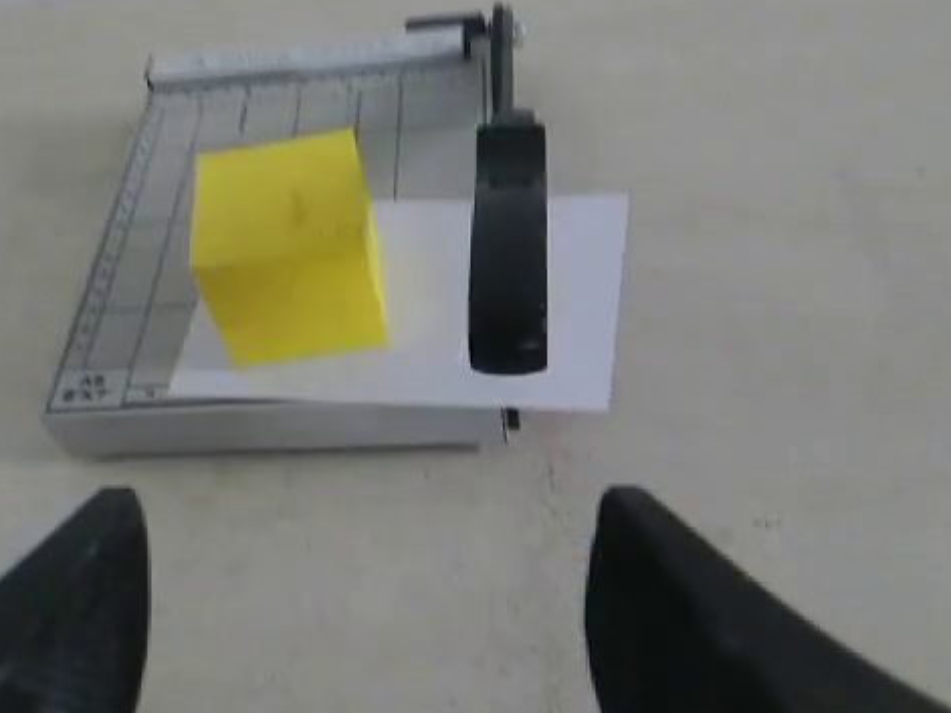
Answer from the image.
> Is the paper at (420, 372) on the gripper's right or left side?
right
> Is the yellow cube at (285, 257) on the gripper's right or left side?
left
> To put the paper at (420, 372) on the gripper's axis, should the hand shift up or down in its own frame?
It's down.
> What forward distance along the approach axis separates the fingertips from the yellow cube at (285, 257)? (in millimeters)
Still 215 millimeters.
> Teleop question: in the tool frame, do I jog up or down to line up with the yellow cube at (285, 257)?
The gripper should go down.
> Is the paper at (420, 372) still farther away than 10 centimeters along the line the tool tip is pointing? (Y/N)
Y.
